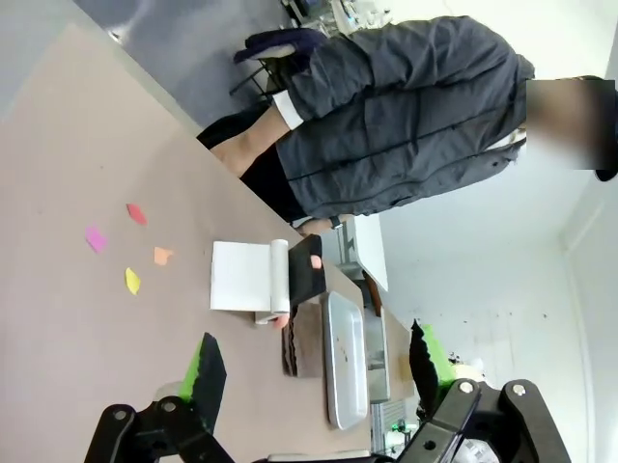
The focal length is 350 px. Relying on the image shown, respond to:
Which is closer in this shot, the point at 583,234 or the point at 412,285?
the point at 583,234

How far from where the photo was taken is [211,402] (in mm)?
111

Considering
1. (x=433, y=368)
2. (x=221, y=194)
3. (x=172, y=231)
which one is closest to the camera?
(x=433, y=368)

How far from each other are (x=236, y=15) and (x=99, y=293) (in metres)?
3.17

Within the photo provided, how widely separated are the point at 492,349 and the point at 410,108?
367.8 centimetres

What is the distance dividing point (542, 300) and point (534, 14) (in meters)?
3.03

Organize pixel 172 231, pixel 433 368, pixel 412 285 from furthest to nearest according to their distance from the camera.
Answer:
1. pixel 412 285
2. pixel 172 231
3. pixel 433 368

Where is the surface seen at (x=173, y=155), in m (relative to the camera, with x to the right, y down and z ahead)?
(-0.196, -0.130, 0.443)

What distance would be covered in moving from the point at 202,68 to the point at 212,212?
2.00 meters

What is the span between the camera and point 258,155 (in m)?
0.78

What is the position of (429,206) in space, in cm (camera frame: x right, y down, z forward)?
(120.4, -45.2, 354.5)

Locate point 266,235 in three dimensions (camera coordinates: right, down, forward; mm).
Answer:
(-93, -26, 664)

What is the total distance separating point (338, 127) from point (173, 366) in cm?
55.9

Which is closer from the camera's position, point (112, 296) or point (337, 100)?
point (112, 296)

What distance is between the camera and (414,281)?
4.25 metres

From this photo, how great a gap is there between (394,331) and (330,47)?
2.21 m

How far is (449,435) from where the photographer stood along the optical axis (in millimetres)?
78

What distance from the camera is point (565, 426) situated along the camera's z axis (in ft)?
9.00

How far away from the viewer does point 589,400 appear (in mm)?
2703

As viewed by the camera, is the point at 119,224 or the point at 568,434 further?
the point at 568,434

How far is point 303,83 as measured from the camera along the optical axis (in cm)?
63.2

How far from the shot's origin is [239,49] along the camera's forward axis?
101.23 inches

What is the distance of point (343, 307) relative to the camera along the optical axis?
1.03m
